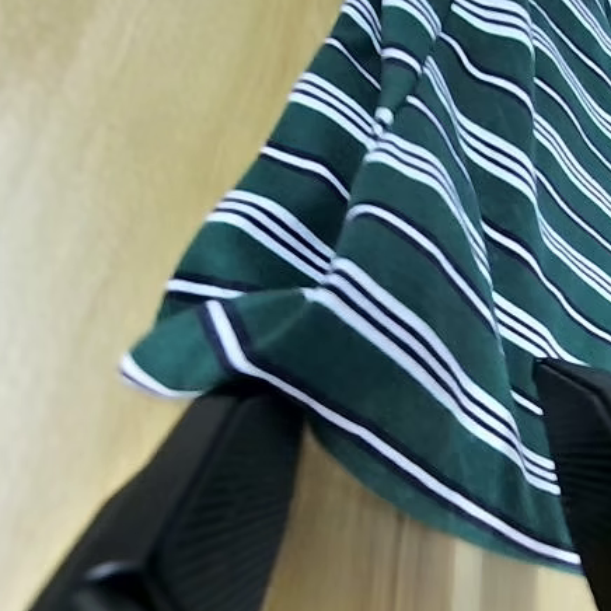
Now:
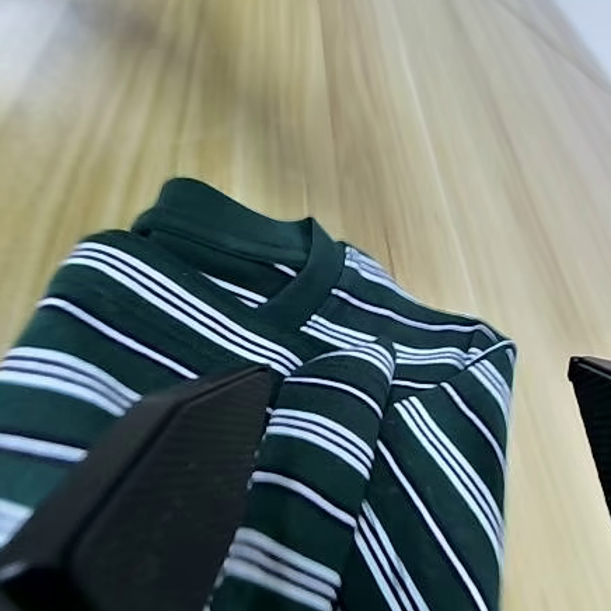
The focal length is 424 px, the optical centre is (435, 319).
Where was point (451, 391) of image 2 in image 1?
moved
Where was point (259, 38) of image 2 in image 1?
out of view
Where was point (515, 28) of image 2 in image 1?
out of view
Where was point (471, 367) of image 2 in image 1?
moved
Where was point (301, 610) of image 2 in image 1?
moved
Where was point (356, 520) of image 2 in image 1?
moved
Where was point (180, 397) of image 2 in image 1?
on the gripper
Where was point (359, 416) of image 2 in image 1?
moved
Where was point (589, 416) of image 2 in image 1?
on the gripper
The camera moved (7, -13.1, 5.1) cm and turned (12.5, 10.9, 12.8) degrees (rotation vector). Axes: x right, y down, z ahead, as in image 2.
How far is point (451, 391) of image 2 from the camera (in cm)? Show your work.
In image 1: it moved, so can't triangulate
Depth: about 20.3 cm
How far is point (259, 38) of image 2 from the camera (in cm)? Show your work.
In image 1: out of view, so can't triangulate
Depth: about 28.4 cm
